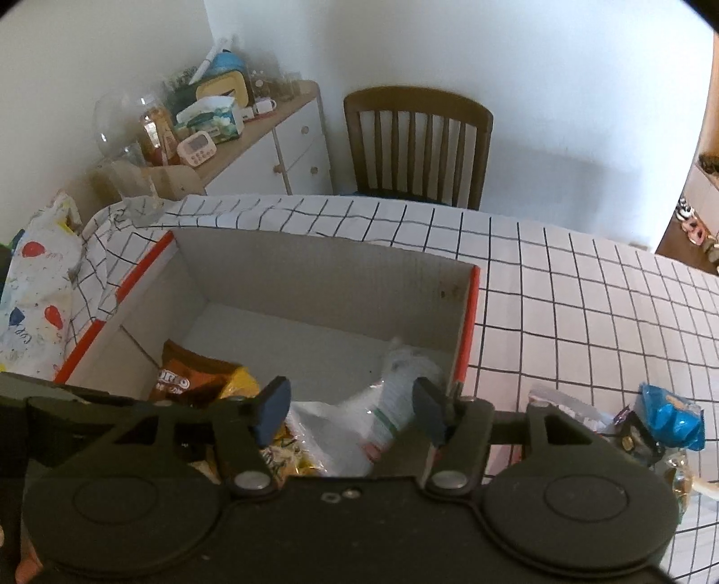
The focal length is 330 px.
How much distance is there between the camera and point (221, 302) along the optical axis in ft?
1.117

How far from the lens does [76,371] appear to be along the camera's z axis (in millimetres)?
193

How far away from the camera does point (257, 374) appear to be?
0.950 ft

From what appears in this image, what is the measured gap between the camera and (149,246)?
45.0 centimetres

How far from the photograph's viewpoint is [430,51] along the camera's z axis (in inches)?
27.71

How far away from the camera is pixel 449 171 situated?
2.954 ft

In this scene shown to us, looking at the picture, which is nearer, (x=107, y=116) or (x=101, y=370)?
(x=101, y=370)

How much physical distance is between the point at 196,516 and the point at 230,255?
26.5cm

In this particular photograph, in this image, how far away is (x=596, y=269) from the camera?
12.77 inches

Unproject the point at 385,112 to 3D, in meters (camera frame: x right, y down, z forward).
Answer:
(0.096, -0.577, 0.875)

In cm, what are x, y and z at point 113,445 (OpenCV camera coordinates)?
(-5.5, 3.2, 5.8)

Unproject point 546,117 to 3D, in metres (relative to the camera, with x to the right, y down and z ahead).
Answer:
(0.559, -0.545, 0.733)

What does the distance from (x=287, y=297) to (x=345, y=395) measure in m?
0.101

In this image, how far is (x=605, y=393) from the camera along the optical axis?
23.2 cm

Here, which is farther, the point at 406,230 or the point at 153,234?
the point at 153,234

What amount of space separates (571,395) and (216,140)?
2.504 feet

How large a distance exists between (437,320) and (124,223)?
0.532 metres

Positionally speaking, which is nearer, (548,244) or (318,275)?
(318,275)

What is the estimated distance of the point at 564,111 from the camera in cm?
69.3

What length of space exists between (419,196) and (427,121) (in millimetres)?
251

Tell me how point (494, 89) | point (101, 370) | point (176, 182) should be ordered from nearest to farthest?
point (101, 370)
point (176, 182)
point (494, 89)

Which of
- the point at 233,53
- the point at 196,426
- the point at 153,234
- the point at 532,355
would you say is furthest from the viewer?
the point at 233,53

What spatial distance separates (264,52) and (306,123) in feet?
1.035
